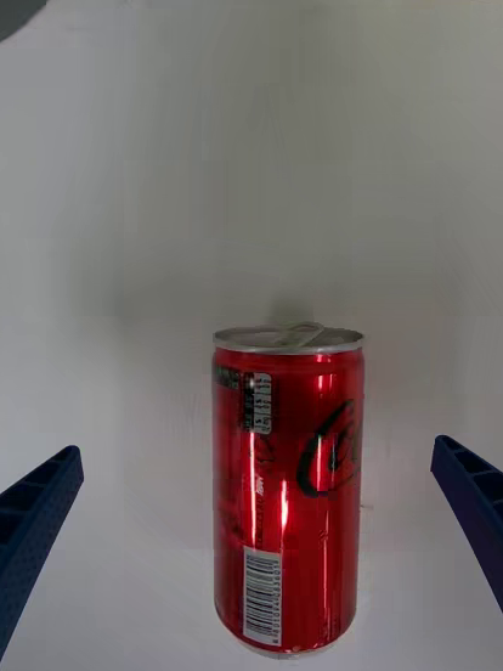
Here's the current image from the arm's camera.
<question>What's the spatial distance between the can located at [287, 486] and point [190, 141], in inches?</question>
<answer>roughly 5.2 in</answer>
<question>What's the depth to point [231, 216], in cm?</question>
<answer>I'd estimate 18.7 cm.</answer>
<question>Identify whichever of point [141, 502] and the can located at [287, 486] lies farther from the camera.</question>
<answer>It's point [141, 502].</answer>
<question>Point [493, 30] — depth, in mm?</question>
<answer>164 mm.</answer>
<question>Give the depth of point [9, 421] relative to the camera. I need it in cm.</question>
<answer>Somewhere near 21.4 cm.</answer>
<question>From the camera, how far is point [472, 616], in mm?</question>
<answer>197 mm from the camera.</answer>
